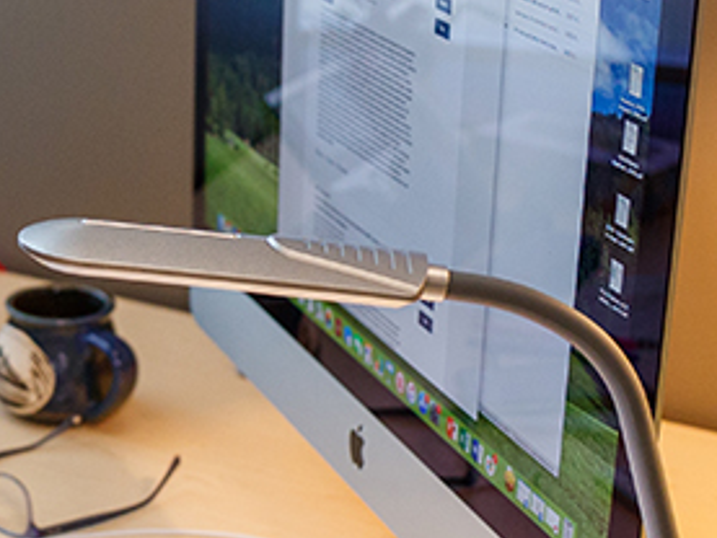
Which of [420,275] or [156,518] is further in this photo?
[156,518]

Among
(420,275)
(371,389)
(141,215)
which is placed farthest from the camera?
(141,215)

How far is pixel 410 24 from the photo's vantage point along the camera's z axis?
3.40 ft

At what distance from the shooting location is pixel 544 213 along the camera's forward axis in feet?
3.09

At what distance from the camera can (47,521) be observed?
4.04ft

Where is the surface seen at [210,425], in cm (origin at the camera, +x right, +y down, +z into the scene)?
(-11, 12, 139)

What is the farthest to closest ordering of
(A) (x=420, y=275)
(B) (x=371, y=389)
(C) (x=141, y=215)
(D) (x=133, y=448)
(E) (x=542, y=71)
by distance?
1. (C) (x=141, y=215)
2. (D) (x=133, y=448)
3. (B) (x=371, y=389)
4. (E) (x=542, y=71)
5. (A) (x=420, y=275)

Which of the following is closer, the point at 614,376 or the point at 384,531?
the point at 614,376

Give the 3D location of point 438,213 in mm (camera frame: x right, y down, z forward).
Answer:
(42, -31, 1036)

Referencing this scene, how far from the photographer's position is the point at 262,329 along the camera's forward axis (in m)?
1.31

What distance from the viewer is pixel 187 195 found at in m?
1.63

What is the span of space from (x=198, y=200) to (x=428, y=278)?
0.73 meters

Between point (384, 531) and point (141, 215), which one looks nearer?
point (384, 531)

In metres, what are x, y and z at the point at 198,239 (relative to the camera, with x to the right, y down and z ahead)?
(-0.06, -0.01, 0.72)

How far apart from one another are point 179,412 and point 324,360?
239 mm

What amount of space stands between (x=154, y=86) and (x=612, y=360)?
897mm

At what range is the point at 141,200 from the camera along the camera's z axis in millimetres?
1652

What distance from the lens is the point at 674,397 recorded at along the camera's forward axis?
1.45 meters

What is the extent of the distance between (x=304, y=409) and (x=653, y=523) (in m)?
0.47

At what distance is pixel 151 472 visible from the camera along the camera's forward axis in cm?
131

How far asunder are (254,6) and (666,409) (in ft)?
1.53

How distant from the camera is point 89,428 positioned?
4.53ft

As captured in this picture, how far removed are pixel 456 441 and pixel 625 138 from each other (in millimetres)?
248
